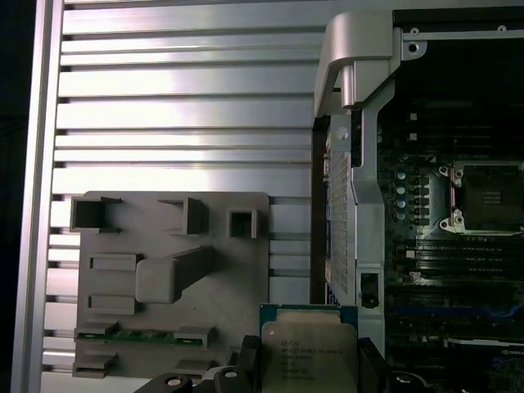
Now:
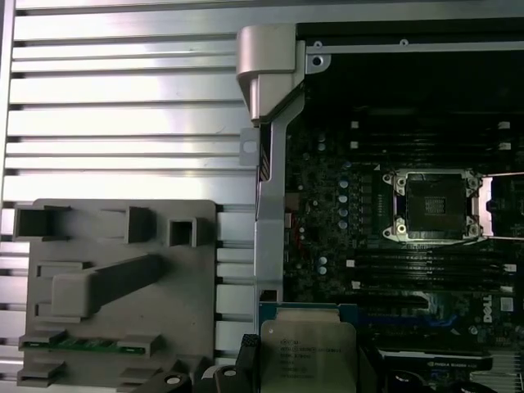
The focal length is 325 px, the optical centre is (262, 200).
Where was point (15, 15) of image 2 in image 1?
[63, 9]
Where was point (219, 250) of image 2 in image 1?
[271, 242]
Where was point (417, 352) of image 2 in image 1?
[490, 340]
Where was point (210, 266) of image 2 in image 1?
[263, 258]
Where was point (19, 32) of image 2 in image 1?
[67, 26]
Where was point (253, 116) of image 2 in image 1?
[346, 103]
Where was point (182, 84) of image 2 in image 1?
[233, 77]
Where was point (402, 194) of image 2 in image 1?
[459, 186]
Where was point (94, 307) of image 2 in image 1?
[176, 294]
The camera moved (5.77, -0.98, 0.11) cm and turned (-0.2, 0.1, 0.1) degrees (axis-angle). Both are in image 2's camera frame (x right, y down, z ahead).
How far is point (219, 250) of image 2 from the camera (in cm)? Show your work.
Same point in image 1: (271, 242)
Lens distortion: small
With the camera's turn undone = (271, 242) rotated by (0.2, -0.1, -0.1) degrees = (271, 241)
Shift in x = 271 - 219 = 52 px
Pixels from centre = 271 - 262 = 9 px
Depth = (focal length * move right - pixels from centre * move ahead) / shift = (325 * 5.77 - 9 * 0.11) / 52 = (1875.25 - 0.99) / 52 = 1874.26 / 52 = 36.0 cm
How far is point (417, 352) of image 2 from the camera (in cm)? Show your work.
Same point in image 1: (490, 340)
Lens distortion: small
With the camera's turn undone = (490, 340) rotated by (0.2, -0.1, -0.1) degrees = (489, 338)
Shift in x = 489 - 417 = 72 px
Pixels from centre = 489 - 262 = 227 px
Depth = (focal length * move right - pixels from centre * move ahead) / shift = (325 * 5.77 - 227 * 0.11) / 72 = (1875.25 - 24.97) / 72 = 1850.28 / 72 = 25.7 cm
